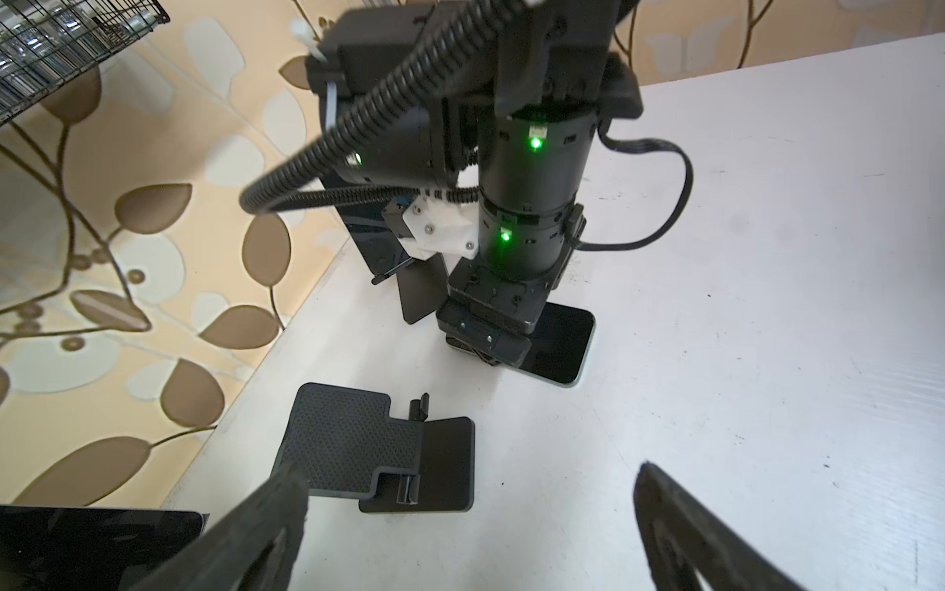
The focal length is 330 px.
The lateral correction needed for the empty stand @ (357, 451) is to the left.
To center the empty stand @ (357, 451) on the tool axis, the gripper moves 7.9 cm to the left and 11.1 cm down.
